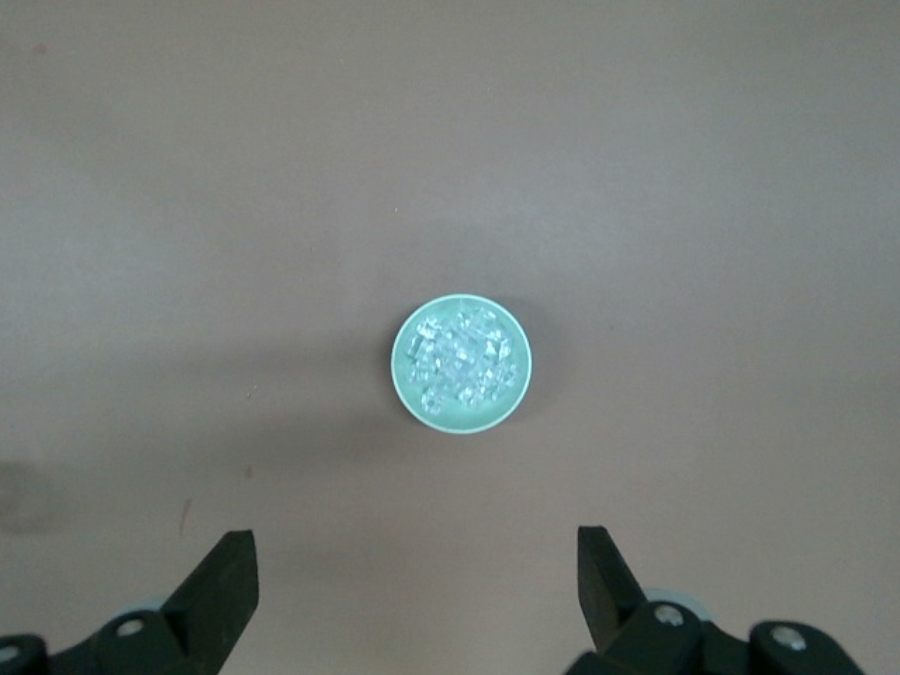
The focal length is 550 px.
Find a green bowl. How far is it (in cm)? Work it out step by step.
Position in the image: (457, 418)
Endpoints: (391, 364), (530, 364)
Size in the image = 530 - 391 = 139 px
True size ~ 13.6 cm
Depth = focal length * true size / size in the image = 550 * 13.6 / 139 = 53.8 cm
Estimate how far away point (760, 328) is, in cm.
56.9
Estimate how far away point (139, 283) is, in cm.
56.6
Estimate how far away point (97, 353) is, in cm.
57.4
